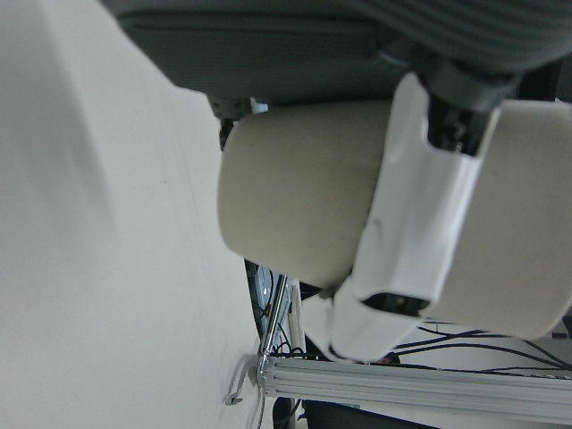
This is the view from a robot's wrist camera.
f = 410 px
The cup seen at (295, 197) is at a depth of 0.101 m.
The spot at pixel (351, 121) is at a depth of 0.099 m.
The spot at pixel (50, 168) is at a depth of 0.246 m.
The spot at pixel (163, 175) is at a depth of 0.375 m.
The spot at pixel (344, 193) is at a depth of 0.097 m.
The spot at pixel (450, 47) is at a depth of 0.062 m.
